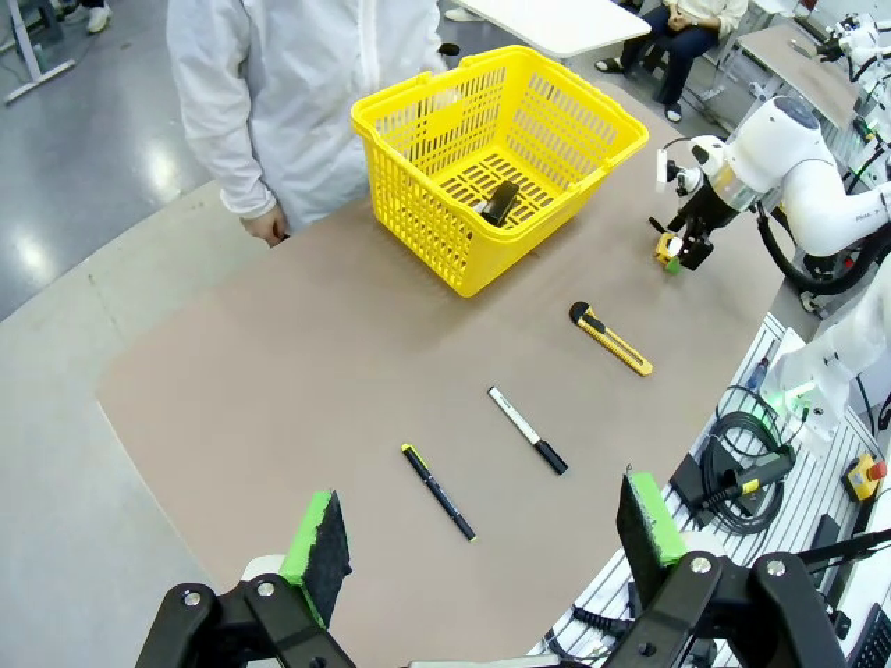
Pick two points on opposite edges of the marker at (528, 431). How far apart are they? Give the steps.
True span ≈ 13.7 cm
Endpoints: (490, 387), (563, 471)
Span in the image = √((563 − 490)² + (471 − 387)²) = 111 px
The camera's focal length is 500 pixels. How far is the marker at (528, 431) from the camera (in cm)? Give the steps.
Depth = focal length × true span ÷ span in the image = 500 × 13.7 ÷ 111 = 61.7 cm
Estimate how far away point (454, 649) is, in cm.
47.5
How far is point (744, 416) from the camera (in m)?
0.838
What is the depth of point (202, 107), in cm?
60.8
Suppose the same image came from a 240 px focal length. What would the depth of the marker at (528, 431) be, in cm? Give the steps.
Depth = focal length × true span ÷ span in the image = 240 × 13.7 ÷ 111 = 29.6 cm
